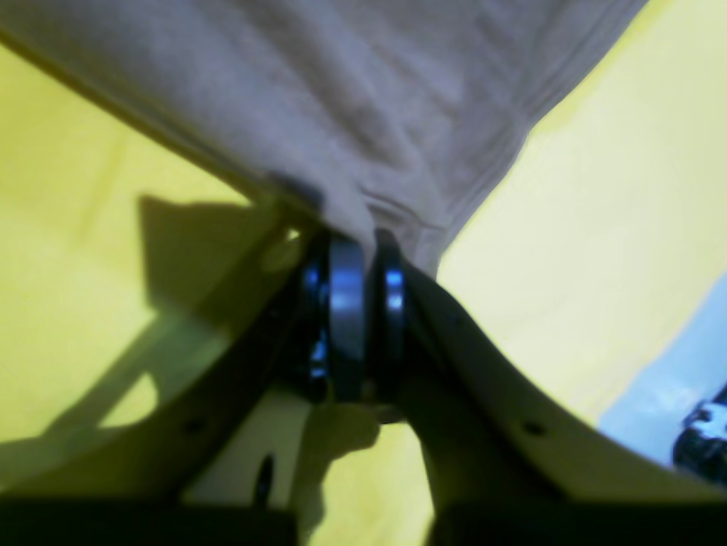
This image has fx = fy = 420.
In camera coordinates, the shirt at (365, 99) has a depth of 4.4 inches.
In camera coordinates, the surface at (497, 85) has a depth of 5.0 inches.
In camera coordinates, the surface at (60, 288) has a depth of 4.2 inches.
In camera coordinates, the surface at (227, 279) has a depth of 4.6 inches.
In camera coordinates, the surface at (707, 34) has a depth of 6.9 inches.
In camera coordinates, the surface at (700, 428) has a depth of 11.1 inches.
